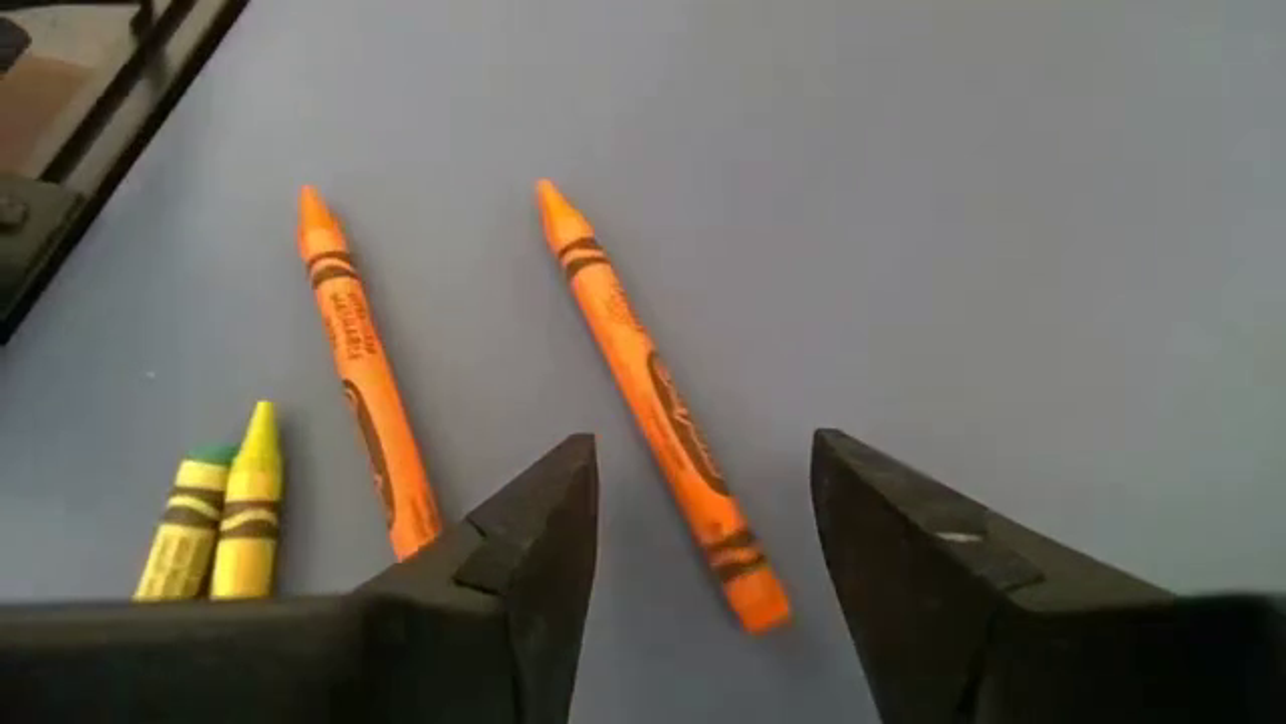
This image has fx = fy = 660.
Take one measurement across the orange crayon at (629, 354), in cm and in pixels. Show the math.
Actual span ≈ 9.5 cm
Edges: (539, 181), (772, 627)
Apparent span = √((772 − 539)² + (627 − 181)²) = 503 px
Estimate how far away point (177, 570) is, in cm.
10.8
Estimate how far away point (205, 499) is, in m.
0.114
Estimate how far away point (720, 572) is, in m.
0.108
